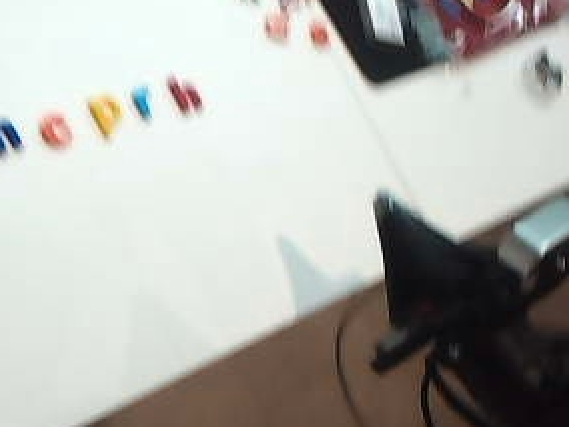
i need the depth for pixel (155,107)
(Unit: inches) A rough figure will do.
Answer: 28 inches.
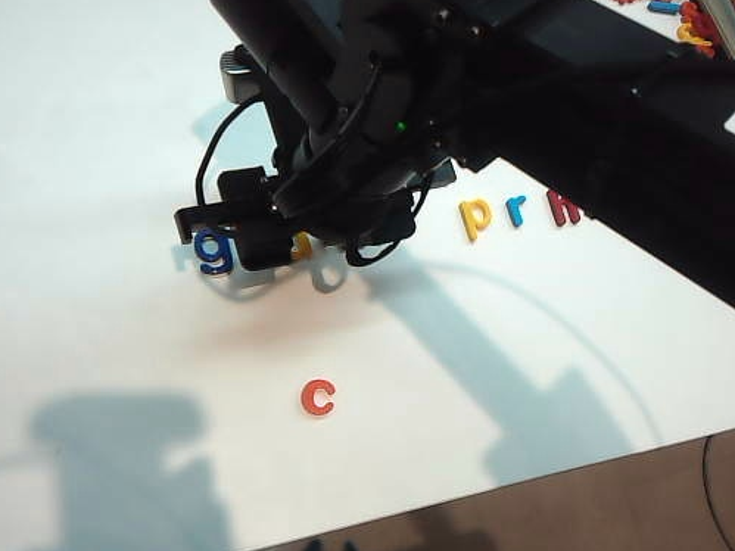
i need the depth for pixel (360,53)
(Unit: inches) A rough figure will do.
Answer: 9 inches.
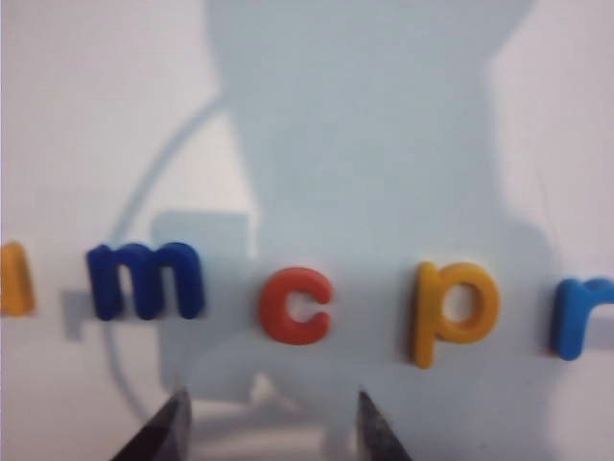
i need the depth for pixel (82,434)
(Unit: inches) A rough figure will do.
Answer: 6 inches.
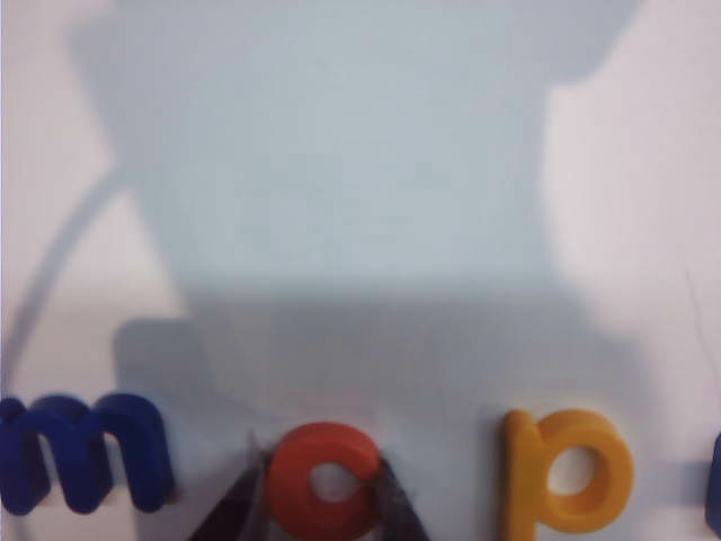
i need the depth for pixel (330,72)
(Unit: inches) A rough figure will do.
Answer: 3 inches.
